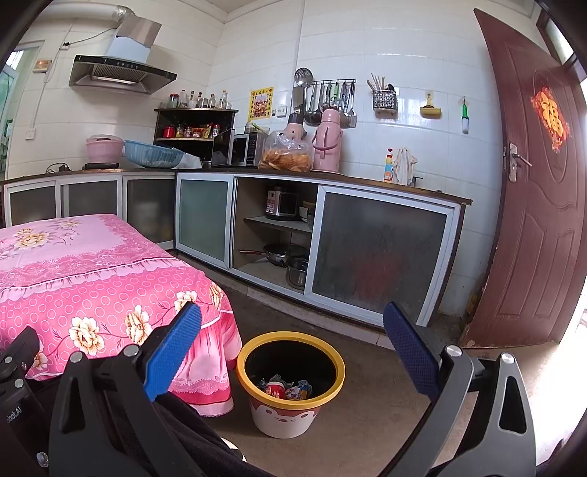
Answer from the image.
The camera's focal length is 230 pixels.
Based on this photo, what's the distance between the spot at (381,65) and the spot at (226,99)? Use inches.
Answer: 58.9 inches
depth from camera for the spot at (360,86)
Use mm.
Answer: 1291 millimetres
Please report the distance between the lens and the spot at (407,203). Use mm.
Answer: 805 millimetres
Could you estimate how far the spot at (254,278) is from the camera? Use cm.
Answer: 128.7 centimetres
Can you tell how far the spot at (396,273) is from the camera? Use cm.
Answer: 88.6 centimetres
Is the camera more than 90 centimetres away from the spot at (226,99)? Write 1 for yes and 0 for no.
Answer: 1
